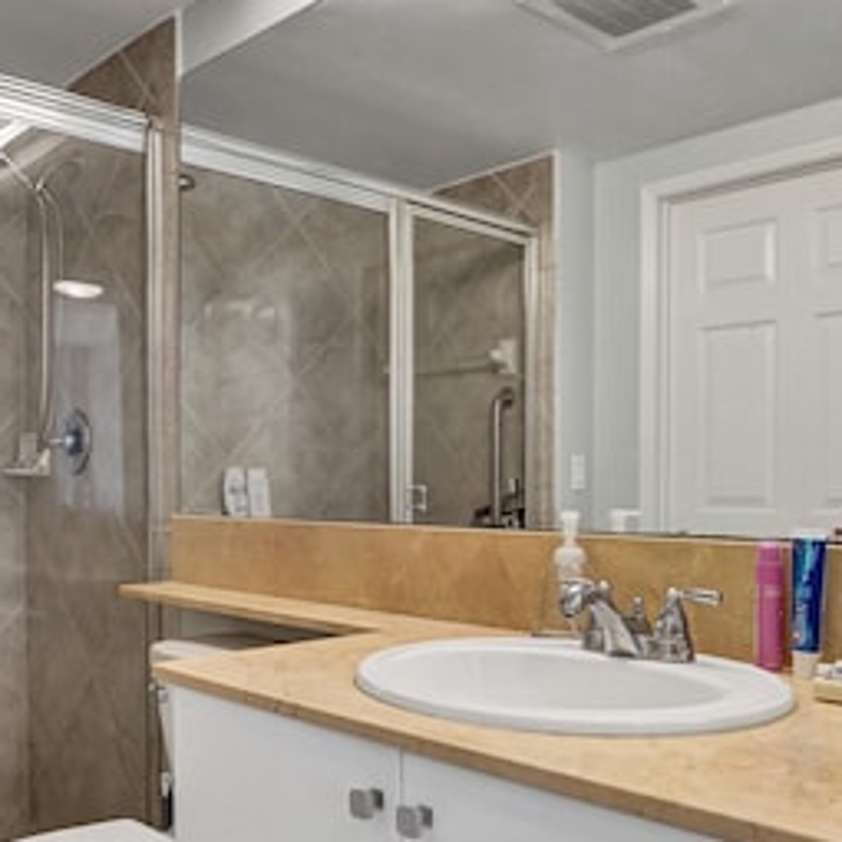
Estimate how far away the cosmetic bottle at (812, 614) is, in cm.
121.0
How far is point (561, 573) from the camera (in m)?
1.50
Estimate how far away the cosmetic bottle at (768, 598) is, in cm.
125.5
